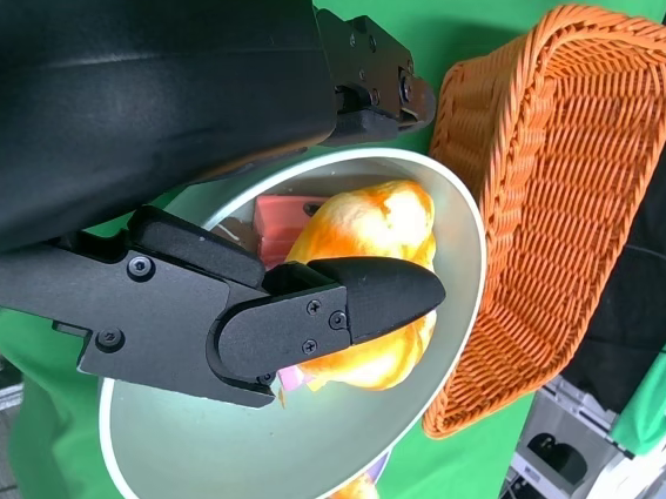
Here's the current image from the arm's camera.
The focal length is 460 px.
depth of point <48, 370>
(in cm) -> About 23.0 centimetres
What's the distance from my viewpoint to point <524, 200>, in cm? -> About 39.9 centimetres
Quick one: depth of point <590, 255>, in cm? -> About 37.7 centimetres
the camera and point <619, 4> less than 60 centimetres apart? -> Yes
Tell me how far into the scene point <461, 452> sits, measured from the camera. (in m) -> About 0.579 metres
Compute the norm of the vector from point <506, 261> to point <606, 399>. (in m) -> About 0.716 metres
